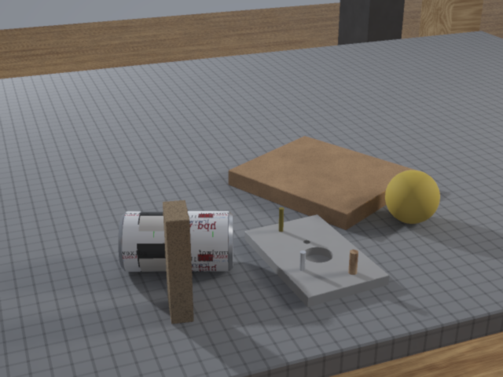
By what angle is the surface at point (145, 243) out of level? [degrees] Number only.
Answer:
63
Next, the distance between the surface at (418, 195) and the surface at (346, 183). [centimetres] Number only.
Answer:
12
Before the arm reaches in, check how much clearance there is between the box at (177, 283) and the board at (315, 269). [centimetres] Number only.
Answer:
10
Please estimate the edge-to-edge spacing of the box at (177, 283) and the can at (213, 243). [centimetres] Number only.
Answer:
3
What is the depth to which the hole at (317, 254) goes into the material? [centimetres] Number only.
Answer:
1
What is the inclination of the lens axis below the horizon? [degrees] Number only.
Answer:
26
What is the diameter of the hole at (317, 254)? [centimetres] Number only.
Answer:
3
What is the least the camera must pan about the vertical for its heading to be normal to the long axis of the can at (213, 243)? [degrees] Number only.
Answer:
1
